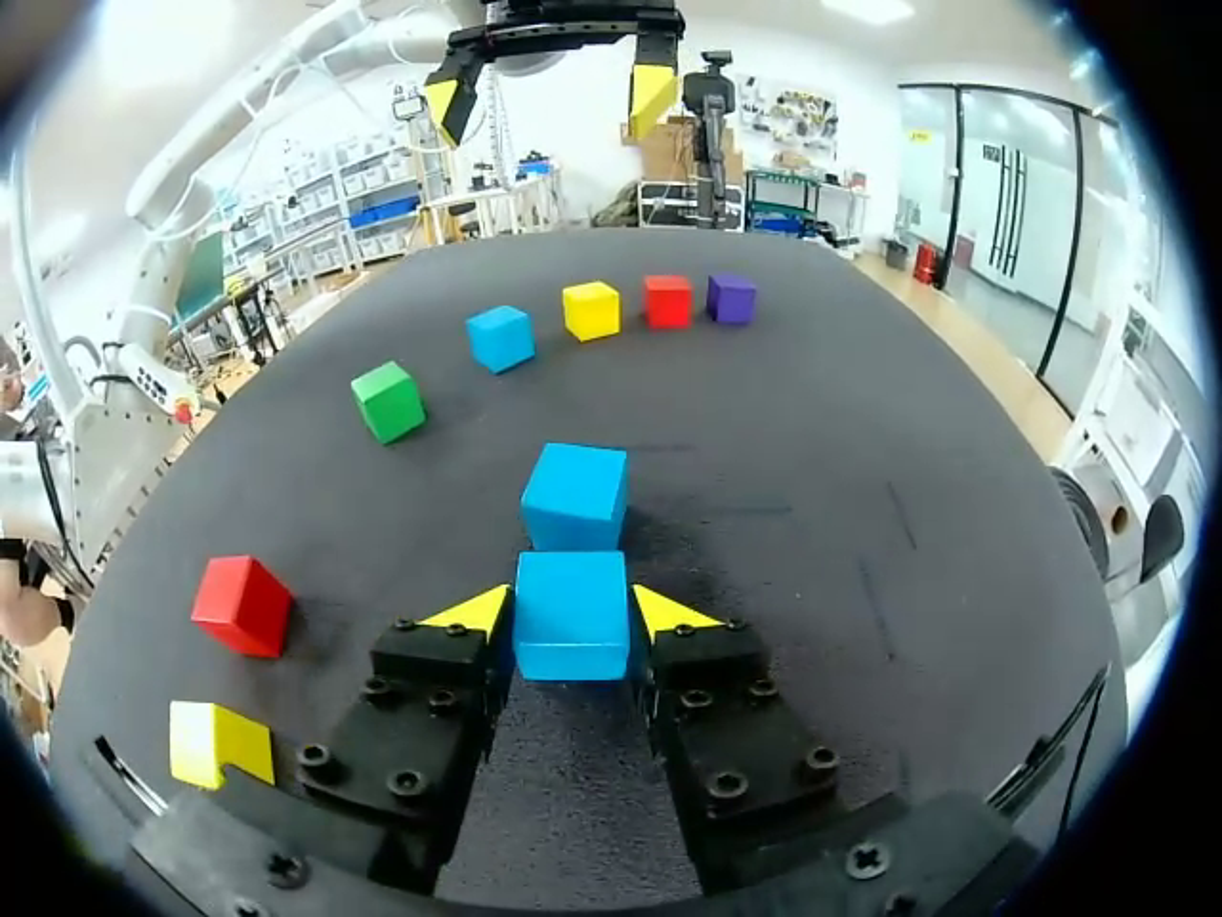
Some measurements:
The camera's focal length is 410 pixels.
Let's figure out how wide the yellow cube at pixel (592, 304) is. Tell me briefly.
I'd say 3.8 cm.

